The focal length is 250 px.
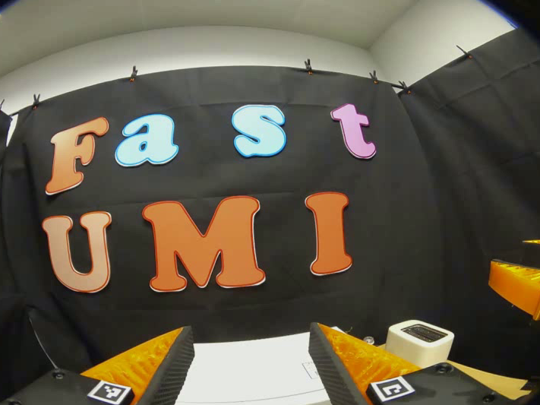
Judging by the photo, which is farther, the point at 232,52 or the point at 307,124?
the point at 232,52

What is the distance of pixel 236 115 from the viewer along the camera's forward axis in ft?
2.662

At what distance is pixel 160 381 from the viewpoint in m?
0.068

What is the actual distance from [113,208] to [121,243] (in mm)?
130

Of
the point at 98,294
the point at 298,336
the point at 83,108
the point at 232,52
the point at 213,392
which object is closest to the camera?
the point at 213,392

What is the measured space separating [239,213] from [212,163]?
0.205 meters

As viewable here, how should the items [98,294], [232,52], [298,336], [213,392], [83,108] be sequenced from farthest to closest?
1. [232,52]
2. [83,108]
3. [98,294]
4. [298,336]
5. [213,392]

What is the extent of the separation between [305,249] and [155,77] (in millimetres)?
958

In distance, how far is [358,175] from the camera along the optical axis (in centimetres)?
84.2

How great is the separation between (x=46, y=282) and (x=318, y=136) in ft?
3.956

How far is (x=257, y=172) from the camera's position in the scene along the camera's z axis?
29.95 inches

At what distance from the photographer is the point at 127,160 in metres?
0.693

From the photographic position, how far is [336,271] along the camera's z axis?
28.95 inches

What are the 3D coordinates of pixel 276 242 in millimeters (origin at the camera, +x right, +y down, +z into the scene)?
(22, 134, 719)

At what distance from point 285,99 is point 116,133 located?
0.649 meters

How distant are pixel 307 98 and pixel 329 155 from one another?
300 mm

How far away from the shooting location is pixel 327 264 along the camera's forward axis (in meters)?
0.734

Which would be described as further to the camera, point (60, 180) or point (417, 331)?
point (60, 180)

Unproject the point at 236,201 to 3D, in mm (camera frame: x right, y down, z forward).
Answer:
(-98, -3, 713)

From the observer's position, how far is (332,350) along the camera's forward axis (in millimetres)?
102

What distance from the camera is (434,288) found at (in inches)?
31.10

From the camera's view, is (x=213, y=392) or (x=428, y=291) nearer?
(x=213, y=392)

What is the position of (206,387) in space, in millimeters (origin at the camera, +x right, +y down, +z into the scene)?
(-97, 346, 281)
